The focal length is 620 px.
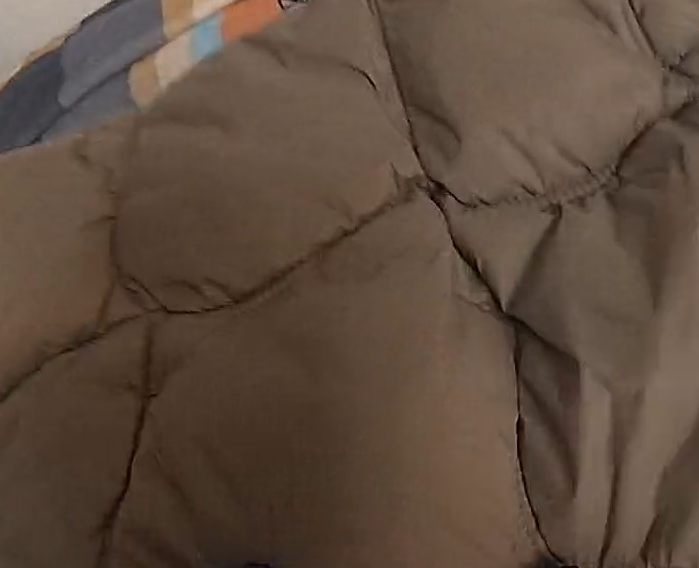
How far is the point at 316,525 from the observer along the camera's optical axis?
11.4 cm

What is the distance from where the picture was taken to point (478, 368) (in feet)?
0.40

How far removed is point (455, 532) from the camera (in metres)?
0.11

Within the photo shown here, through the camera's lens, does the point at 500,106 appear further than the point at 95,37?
No

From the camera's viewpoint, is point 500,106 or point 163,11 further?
point 163,11

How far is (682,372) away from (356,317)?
0.07 m

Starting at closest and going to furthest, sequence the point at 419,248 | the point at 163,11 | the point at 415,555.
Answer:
the point at 415,555
the point at 419,248
the point at 163,11

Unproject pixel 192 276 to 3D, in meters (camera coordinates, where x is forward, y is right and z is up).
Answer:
(0.146, -0.038, 0.003)

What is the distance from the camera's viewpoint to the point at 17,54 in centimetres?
93.8

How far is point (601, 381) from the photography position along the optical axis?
0.370 ft

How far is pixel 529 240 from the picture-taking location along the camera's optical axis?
0.14m

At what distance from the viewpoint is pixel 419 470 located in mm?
114

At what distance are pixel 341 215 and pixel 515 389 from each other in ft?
0.18

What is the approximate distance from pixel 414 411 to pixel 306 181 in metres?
0.06

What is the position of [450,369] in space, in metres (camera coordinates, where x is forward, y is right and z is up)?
(0.121, 0.020, -0.017)

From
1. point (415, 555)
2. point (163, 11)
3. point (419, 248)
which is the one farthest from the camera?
point (163, 11)

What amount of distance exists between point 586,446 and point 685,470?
0.89 inches

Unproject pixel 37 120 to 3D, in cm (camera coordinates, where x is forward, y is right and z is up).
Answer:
(54.0, -30.8, 17.6)

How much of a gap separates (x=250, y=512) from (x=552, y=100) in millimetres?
116

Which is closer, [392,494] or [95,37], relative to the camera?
[392,494]

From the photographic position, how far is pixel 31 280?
0.16 meters

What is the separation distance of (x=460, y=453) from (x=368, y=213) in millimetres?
58

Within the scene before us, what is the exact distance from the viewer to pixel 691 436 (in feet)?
0.35
